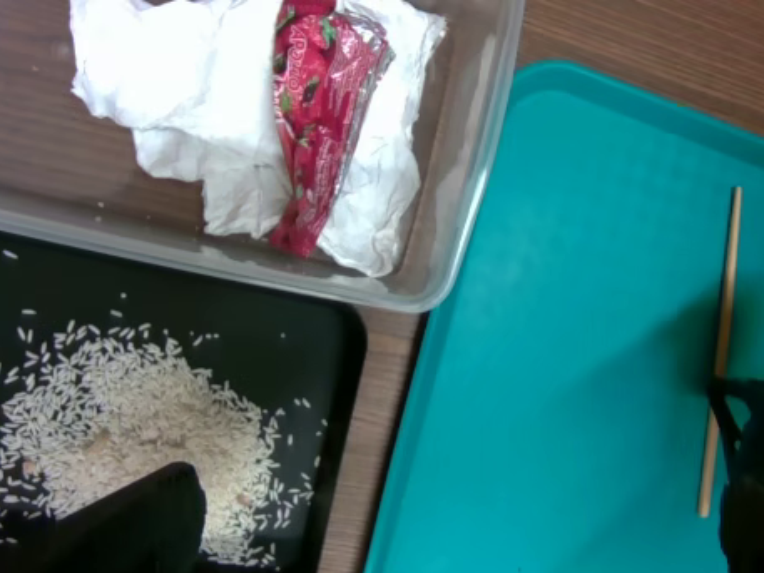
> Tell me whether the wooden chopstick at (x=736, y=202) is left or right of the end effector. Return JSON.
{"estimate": "right"}
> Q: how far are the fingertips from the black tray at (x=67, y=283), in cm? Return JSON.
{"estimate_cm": 29.7}
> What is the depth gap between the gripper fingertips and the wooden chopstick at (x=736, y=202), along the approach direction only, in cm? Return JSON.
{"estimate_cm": 30.9}
